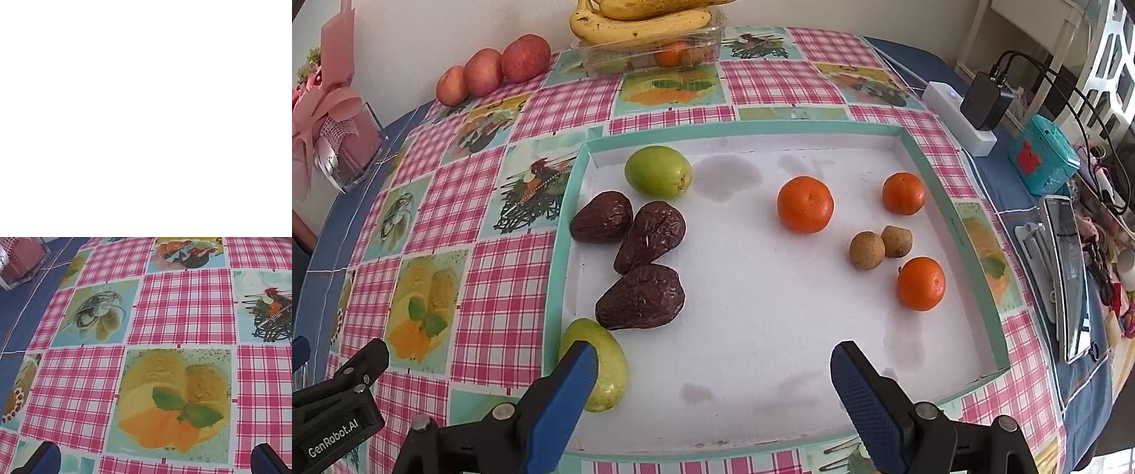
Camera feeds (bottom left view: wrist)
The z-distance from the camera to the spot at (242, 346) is 22.3 cm.
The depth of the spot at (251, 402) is 19.0 cm.
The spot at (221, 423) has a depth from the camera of 18.9 cm.
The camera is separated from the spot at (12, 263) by 41.5 cm.
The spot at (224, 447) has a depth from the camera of 17.6 cm.
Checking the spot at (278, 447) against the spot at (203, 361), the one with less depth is the spot at (278, 447).
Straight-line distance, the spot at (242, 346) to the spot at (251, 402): 6.3 cm.
